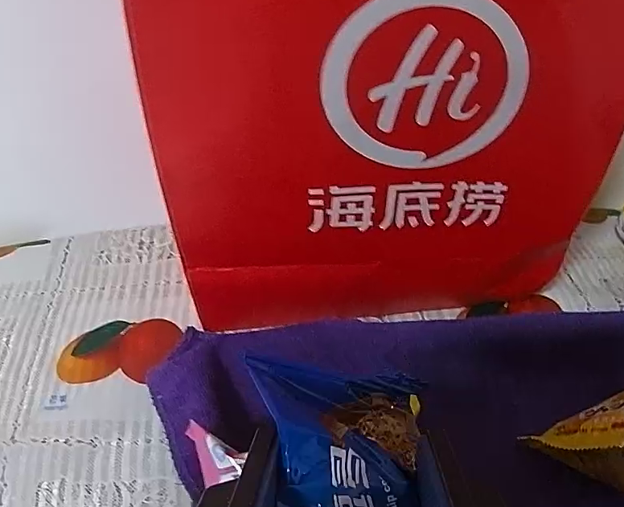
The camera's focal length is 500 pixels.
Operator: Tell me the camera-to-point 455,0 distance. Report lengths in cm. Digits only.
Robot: 15.7
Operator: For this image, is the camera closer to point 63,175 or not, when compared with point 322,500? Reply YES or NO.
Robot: NO.
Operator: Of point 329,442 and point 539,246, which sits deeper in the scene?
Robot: point 539,246
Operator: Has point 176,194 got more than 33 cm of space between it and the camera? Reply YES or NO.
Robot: NO.
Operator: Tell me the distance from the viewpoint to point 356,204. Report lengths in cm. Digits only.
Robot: 22.5
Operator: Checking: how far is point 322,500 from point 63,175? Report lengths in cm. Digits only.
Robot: 31.3
